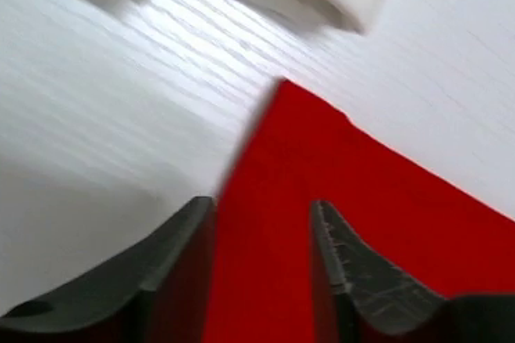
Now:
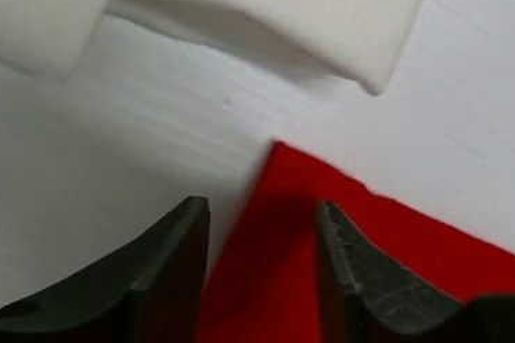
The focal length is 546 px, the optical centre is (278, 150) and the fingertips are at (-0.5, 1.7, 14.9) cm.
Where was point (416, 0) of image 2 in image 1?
out of view
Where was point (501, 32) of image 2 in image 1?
[447, 9]
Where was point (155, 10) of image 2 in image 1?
out of view
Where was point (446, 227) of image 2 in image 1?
[408, 161]
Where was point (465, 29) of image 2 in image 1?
[422, 4]
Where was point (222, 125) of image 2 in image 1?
[239, 67]
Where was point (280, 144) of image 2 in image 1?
[286, 82]
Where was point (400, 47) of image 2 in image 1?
out of view
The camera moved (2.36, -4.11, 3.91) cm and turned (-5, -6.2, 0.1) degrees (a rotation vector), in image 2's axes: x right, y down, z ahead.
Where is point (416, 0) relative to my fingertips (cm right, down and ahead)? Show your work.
Same point in image 1: out of view, so can't triangulate
Depth ≈ 13.1 cm
Right of the camera = (x - centre x) * depth / focal length = (416 - 278) * 13.1 / 546 = 3.3 cm
Down from the camera = (y - centre y) * depth / focal length = (0 - 150) * 13.1 / 546 = -3.6 cm
Offset = (right, down, depth) - fingertips = (3.3, -3.6, 13.1) - (-0.5, 1.7, 14.9) = (3.8, -5.3, -1.8) cm
Between the fingers? no
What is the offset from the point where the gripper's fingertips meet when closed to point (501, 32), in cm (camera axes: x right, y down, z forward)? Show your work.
Same point in image 1: (447, 9)
Lens distortion: small
With the camera's turn undone = (447, 9) rotated by (5, 6.2, -0.1) degrees = (520, -51)
Shift in y = -51 - 32 = -83 px
Pixels from centre = -51 - 150 = -201 px
Depth = (focal length * move down - pixels from centre * move ahead) / shift = (546 * (-4.11) - (-201) * 3.91) / (-83) = (-2244.06 - (-785.91)) / (-83) = -1458.15 / (-83) = 17.6 cm
Right of the camera = (x - centre x) * depth / focal length = (501 - 278) * 17.6 / 546 = 7.2 cm
Down from the camera = (y - centre y) * depth / focal length = (32 - 150) * 17.6 / 546 = -3.8 cm
Offset = (right, down, depth) - fingertips = (7.2, -3.8, 17.6) - (-0.5, 1.7, 14.9) = (7.7, -5.5, 2.7) cm
Between the fingers? no
